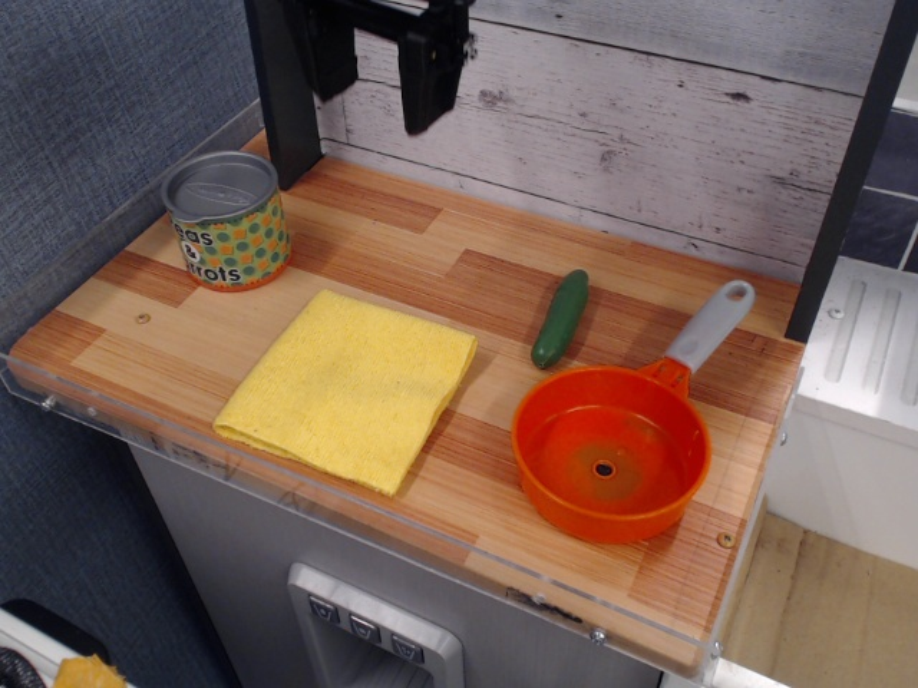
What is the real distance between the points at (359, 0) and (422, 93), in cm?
5.2
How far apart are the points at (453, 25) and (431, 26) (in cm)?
1.0
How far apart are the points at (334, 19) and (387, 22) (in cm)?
3.2
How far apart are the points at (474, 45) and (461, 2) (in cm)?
2.3
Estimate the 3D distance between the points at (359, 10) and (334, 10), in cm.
1.5
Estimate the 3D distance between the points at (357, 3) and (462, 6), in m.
0.060
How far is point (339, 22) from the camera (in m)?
0.379
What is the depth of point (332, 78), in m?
0.406
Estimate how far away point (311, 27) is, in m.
0.381
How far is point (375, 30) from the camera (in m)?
0.369
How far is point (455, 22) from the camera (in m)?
0.343
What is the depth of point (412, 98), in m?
0.369
